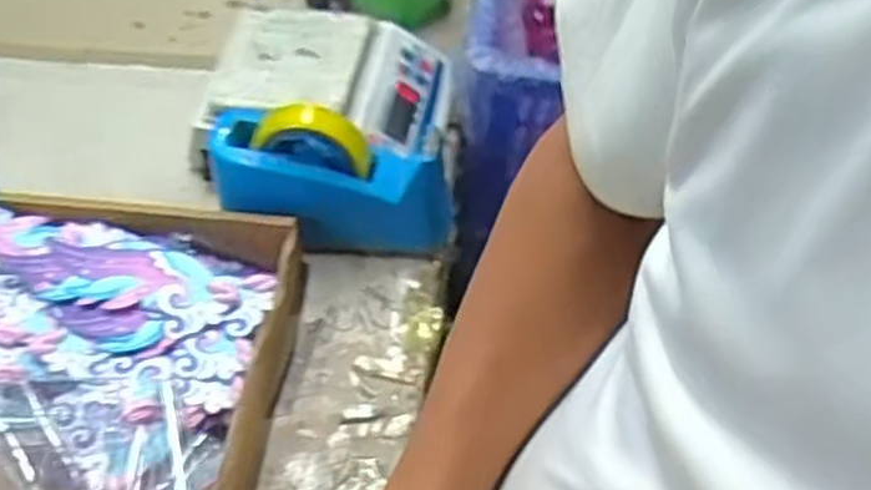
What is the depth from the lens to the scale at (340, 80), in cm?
84.1
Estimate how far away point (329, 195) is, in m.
0.696
